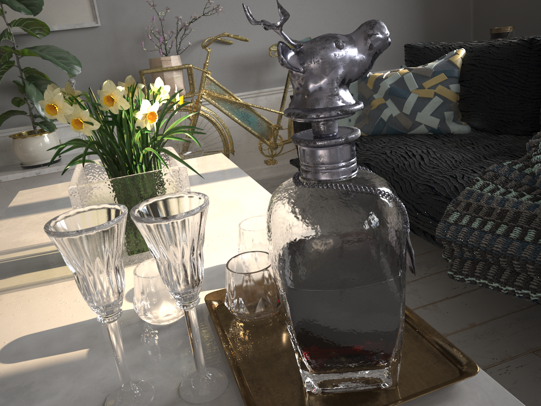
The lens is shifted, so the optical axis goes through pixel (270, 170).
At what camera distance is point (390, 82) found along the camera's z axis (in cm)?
212

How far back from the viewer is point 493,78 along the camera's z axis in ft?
6.23

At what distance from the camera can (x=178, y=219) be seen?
0.45m

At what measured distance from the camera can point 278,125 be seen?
285 centimetres

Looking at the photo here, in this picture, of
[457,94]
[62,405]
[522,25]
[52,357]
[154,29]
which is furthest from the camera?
[522,25]

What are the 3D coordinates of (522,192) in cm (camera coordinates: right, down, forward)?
(68, 6, 126)

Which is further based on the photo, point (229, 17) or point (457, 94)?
point (229, 17)

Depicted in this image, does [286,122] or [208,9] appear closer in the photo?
[208,9]

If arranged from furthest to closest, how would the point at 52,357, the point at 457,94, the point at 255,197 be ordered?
the point at 457,94 > the point at 255,197 > the point at 52,357

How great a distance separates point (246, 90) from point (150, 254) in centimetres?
226

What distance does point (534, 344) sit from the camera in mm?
1287

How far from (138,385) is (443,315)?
45.8 inches

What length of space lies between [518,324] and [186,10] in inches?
93.5

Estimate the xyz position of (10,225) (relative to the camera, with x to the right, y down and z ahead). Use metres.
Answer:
(-0.68, 0.14, 1.22)

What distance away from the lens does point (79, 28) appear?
2.66 metres

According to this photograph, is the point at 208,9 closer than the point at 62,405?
No

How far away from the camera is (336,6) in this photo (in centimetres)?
311

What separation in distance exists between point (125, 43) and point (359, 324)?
2640 mm

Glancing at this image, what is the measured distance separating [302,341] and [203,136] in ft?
8.57

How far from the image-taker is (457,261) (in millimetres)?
1272

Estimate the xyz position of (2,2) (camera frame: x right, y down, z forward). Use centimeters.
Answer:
(-126, -79, 220)

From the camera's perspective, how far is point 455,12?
341 cm

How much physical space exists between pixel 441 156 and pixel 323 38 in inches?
55.0
